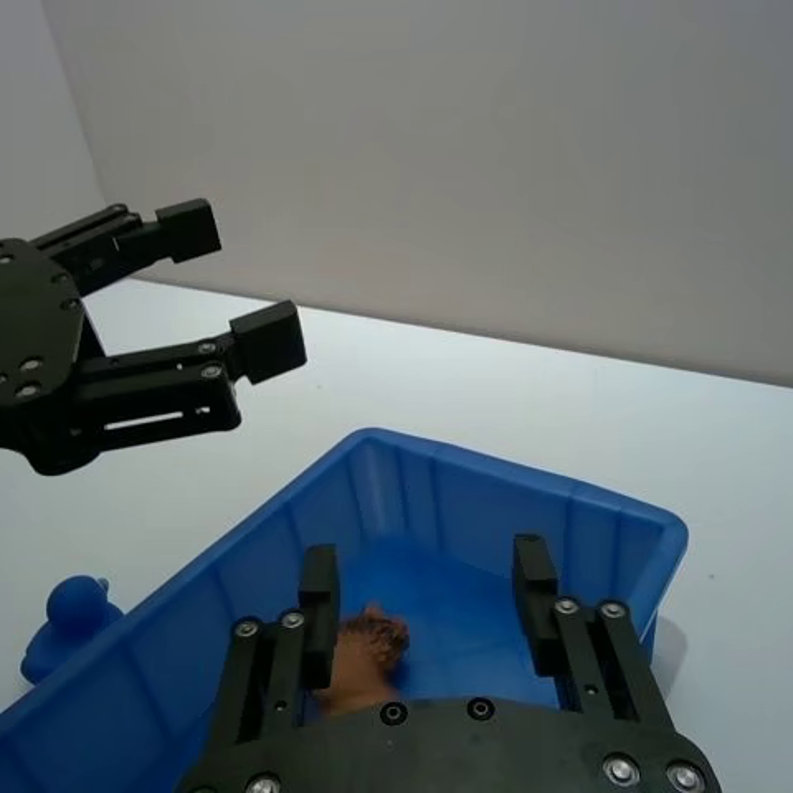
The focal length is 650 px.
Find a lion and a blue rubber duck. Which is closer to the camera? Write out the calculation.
Lion: pixel (359, 653), depth ≈ 28.4 cm
Blue rubber duck: pixel (76, 603), depth ≈ 31.5 cm
Depths: 28.4 < 31.5
Closer: lion
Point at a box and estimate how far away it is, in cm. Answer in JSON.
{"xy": [427, 496], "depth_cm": 34.7}
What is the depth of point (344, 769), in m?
0.096
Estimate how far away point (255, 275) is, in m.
0.739
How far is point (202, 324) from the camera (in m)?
0.695
